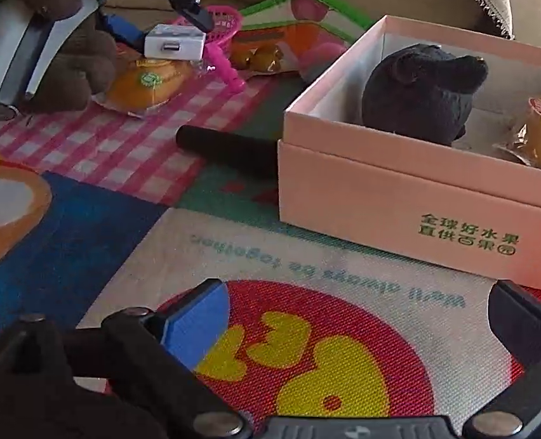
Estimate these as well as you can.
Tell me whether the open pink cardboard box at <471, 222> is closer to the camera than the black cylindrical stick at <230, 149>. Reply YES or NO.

YES

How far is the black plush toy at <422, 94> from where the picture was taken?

26.5cm

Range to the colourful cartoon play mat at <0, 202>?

28.2cm

